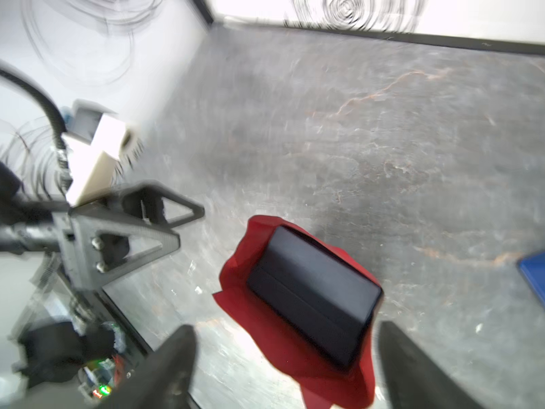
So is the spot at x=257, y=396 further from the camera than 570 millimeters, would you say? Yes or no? No
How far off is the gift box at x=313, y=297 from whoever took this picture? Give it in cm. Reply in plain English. The gift box at x=313, y=297 has a depth from the camera of 23.3 centimeters.
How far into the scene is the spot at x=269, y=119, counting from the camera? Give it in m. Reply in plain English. The distance from the camera to the spot at x=269, y=119 is 0.497 meters.
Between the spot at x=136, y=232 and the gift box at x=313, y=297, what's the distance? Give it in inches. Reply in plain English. The spot at x=136, y=232 and the gift box at x=313, y=297 sit about 7.0 inches from each other.
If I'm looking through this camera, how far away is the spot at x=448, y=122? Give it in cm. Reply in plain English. The range from the camera to the spot at x=448, y=122 is 34.7 centimeters.
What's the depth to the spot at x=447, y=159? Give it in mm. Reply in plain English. The spot at x=447, y=159 sits 334 millimeters from the camera.
